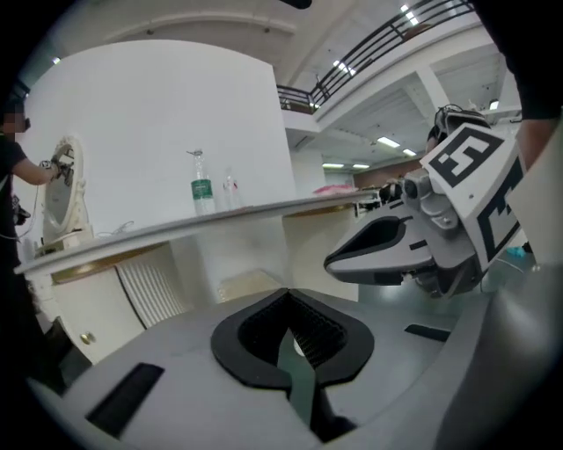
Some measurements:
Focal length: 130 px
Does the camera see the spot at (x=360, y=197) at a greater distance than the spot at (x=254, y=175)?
no
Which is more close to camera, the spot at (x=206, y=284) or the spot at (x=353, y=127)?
the spot at (x=206, y=284)
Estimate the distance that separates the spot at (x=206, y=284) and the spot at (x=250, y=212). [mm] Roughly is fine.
roughly 672mm
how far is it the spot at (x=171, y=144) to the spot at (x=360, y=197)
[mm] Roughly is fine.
roughly 809mm
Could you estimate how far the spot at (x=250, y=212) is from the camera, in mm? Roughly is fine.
roughly 214mm
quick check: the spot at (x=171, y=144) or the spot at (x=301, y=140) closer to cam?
the spot at (x=171, y=144)
